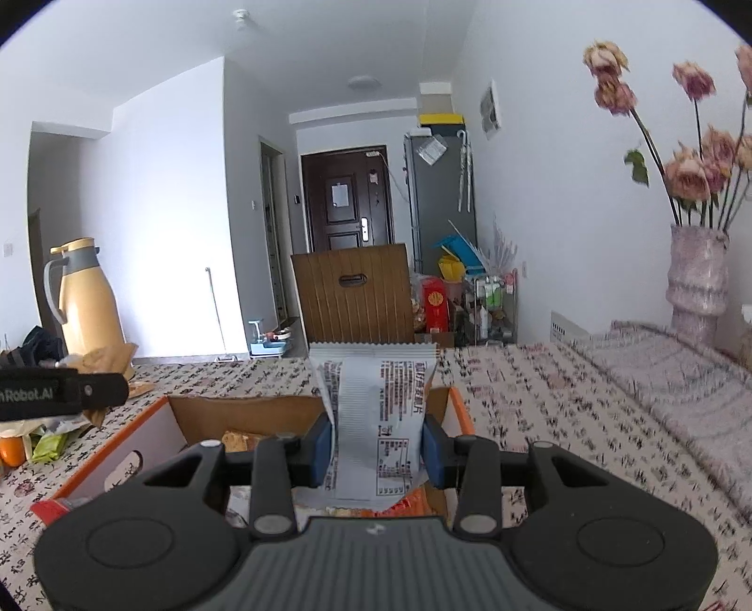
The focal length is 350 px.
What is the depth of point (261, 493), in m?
0.065
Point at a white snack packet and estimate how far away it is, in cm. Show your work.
Position in the image: (374, 389)
Opposite edges: (357, 508), (374, 344)
Size in pixels = sqrt((374 - 357)^2 + (508 - 344)^2) = 165 px
True size: about 6.6 cm
Depth = focal length * true size / size in pixels = 350 * 6.6 / 165 = 14.0 cm
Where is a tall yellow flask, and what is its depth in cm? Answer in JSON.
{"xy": [84, 310], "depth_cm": 49.5}
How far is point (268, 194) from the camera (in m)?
3.423
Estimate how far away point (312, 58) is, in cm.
242.1
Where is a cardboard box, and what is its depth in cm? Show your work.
Position in the image: (353, 293)
Opposite edges: (300, 303), (411, 293)
Size in pixels = sqrt((411 - 300)^2 + (303 - 293)^2) = 111 px
True size: about 37.2 cm
Depth = focal length * true size / size in pixels = 350 * 37.2 / 111 = 117.3 cm
